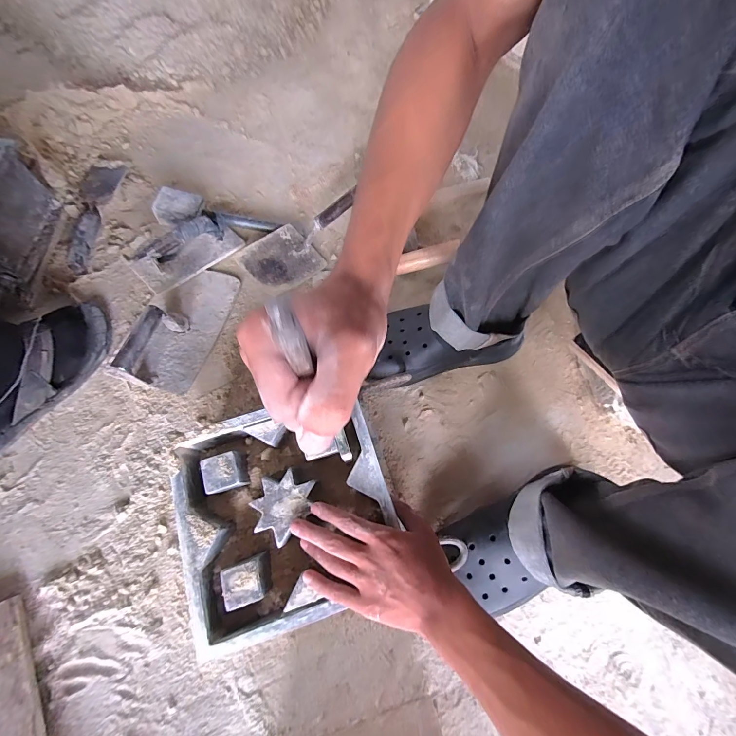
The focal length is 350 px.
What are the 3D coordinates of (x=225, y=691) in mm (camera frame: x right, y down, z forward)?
(-179, 406, 437)

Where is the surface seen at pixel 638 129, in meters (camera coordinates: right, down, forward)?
(0.141, -0.124, 0.181)

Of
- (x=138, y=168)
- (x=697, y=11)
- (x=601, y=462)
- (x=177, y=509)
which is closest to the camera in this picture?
(x=697, y=11)

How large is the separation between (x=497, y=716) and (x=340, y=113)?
3.291 ft

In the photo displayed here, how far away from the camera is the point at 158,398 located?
0.548 meters

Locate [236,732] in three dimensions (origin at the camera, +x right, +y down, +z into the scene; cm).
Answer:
(-16.0, 44.4, 42.3)

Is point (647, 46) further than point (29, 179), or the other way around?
point (29, 179)

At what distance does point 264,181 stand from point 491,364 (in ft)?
1.937

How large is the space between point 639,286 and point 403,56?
272 millimetres

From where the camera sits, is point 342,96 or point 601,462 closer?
point 601,462

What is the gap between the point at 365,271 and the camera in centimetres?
20.5

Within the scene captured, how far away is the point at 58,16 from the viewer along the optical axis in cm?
79.8

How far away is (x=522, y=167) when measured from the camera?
22.5 centimetres

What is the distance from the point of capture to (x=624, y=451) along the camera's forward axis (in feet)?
1.749

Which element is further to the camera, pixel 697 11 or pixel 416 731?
pixel 416 731

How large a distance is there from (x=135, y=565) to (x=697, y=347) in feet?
2.281

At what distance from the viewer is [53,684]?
431mm

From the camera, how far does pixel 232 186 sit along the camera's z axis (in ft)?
2.341

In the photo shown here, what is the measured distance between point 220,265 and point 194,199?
0.131 meters

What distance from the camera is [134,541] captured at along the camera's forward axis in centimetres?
48.2

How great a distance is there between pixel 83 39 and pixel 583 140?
1143mm

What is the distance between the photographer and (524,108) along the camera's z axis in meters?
0.226

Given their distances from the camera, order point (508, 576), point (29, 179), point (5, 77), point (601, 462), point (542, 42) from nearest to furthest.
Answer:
point (542, 42) < point (508, 576) < point (601, 462) < point (29, 179) < point (5, 77)
